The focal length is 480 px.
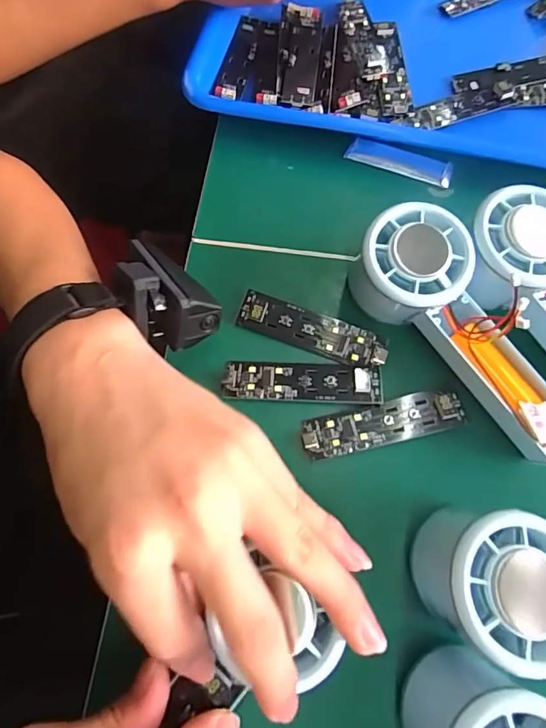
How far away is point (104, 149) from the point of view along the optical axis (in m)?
0.401

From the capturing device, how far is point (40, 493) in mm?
383

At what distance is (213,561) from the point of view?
0.168 m

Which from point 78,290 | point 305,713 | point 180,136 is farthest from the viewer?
point 180,136

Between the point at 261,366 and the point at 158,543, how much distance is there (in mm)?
142

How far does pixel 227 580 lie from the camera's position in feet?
0.554

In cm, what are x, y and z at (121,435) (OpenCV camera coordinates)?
(-5.7, 2.5, 18.4)

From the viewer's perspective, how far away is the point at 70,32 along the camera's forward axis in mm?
298

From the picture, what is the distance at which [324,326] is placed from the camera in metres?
0.293

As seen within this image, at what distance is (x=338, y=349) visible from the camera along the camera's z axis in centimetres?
29.3

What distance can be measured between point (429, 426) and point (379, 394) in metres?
0.031

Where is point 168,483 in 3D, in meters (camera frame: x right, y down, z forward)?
(-0.037, 0.039, 0.172)

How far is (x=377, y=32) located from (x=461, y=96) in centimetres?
8.4

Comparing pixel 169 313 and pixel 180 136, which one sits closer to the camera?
pixel 169 313

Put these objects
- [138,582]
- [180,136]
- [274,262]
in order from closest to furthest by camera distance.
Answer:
[138,582]
[274,262]
[180,136]

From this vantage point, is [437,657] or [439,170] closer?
[437,657]

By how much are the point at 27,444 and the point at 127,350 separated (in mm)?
222

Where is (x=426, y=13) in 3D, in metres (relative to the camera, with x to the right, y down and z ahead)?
(0.126, -0.288, 0.353)

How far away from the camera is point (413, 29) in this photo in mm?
353

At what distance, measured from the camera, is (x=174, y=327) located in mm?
246

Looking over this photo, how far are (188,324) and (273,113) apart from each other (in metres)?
0.172

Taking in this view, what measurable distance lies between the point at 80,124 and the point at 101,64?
0.056m
